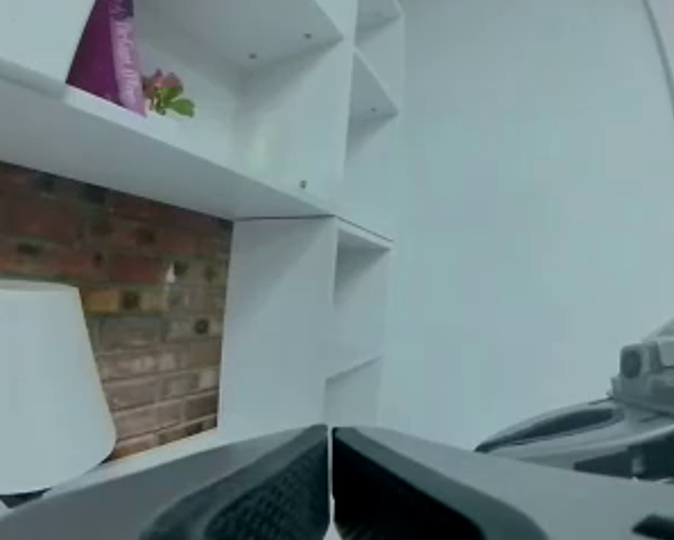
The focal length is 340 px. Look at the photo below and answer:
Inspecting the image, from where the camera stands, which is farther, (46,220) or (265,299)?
(265,299)

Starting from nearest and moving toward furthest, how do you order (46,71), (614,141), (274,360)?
(46,71) → (274,360) → (614,141)

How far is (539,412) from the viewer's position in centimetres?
72.0

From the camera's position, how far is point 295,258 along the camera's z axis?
0.56 meters

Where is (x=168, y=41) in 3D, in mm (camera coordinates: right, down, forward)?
(-281, -387, 473)

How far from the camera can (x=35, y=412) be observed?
21.8cm

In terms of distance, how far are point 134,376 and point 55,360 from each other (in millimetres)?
332

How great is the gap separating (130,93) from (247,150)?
319 mm

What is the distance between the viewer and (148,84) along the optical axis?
366mm

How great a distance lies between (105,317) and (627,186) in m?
1.14

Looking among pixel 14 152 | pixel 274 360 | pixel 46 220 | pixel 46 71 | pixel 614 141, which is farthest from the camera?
pixel 614 141

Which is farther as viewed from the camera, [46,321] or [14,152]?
[14,152]

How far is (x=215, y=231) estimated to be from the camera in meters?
0.70

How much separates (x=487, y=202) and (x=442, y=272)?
0.21 meters

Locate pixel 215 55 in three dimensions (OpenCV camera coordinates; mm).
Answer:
(-227, -411, 564)

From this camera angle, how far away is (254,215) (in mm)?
595

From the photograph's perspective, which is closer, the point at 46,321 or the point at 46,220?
the point at 46,321

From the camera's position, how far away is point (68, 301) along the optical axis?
284 millimetres

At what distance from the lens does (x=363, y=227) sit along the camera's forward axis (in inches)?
24.76

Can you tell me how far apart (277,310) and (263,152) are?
285 mm

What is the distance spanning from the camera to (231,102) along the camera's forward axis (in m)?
0.62

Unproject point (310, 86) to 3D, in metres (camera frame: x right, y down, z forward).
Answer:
(-0.044, -0.323, 0.555)

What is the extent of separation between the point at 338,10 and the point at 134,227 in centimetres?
54.5
